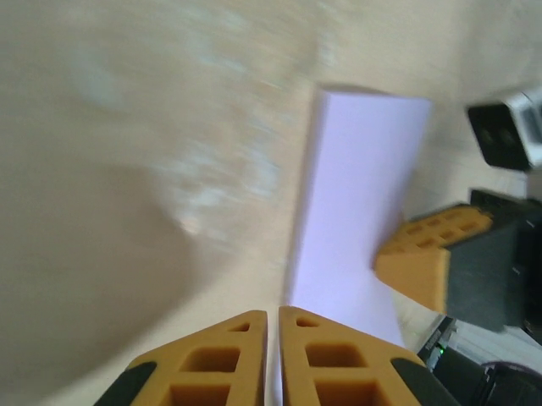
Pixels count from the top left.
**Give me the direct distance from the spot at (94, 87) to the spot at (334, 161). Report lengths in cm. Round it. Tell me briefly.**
Straight line: 9 centimeters.

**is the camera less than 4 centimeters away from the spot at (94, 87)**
No.

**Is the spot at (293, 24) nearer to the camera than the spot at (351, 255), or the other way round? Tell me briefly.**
The spot at (293, 24) is closest.

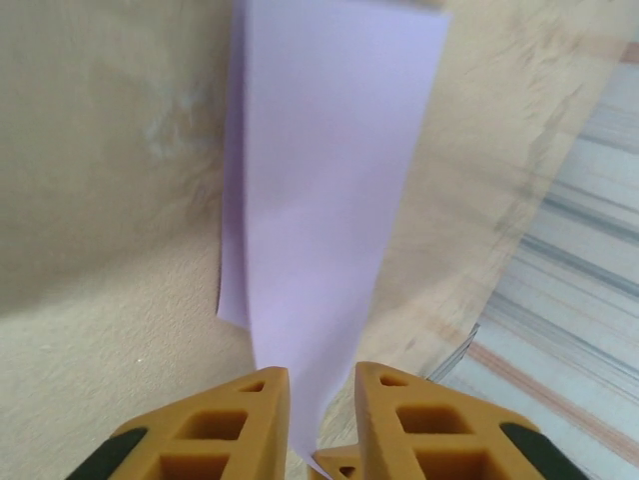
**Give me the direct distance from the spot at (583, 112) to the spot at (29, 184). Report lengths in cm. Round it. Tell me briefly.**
Straight line: 58 centimeters.

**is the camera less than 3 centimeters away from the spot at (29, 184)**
No.

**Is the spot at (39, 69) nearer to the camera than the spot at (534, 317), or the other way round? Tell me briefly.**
The spot at (39, 69) is closest.

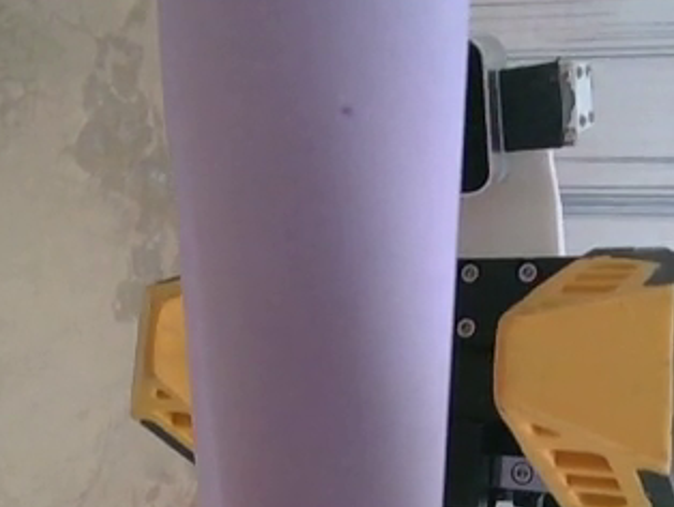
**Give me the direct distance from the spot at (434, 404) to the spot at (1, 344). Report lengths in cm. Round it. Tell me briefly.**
Straight line: 31 centimeters.

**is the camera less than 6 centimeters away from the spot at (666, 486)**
No.

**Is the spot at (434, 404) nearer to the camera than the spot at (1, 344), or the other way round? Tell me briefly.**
The spot at (434, 404) is closest.

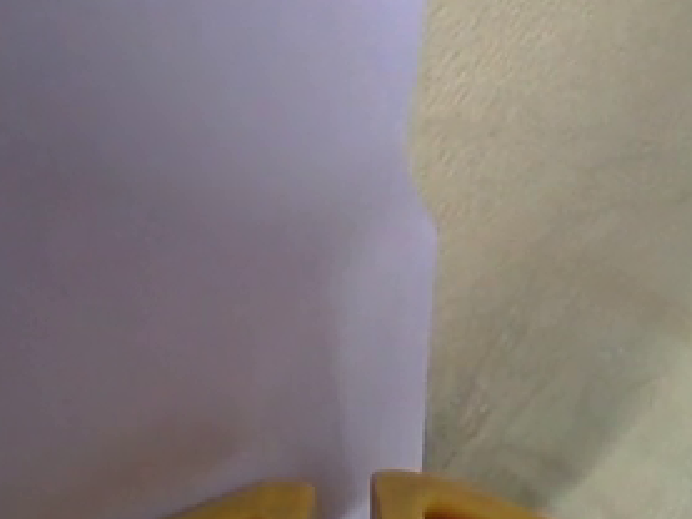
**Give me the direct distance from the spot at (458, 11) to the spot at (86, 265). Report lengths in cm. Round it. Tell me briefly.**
Straight line: 5 centimeters.

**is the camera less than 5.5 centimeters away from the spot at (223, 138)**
No.

